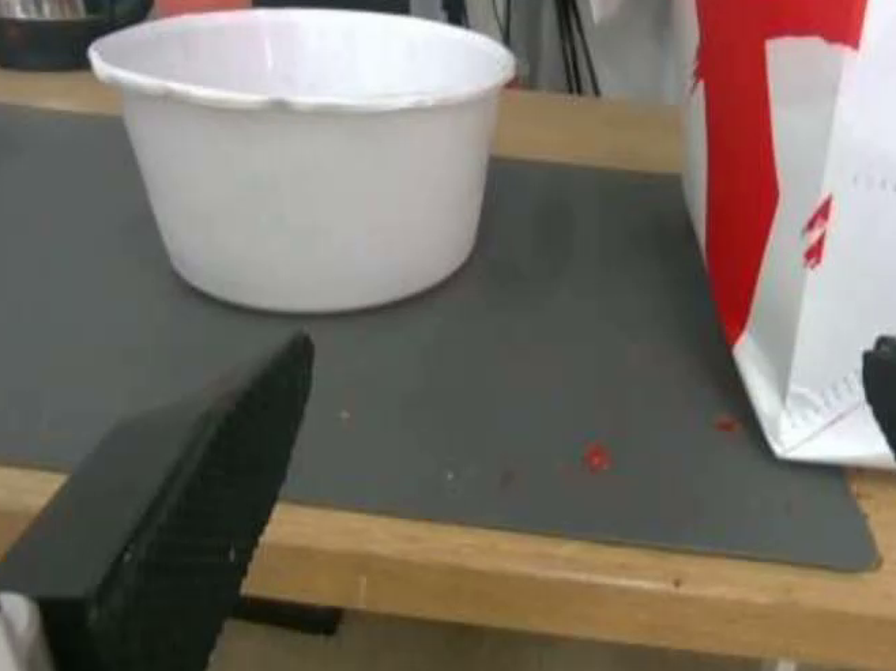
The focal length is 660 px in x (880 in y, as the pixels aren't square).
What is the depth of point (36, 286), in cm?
35.5
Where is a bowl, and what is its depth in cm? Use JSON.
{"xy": [313, 142], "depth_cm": 30.4}
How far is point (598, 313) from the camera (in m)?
0.376
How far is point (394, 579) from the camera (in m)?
0.226
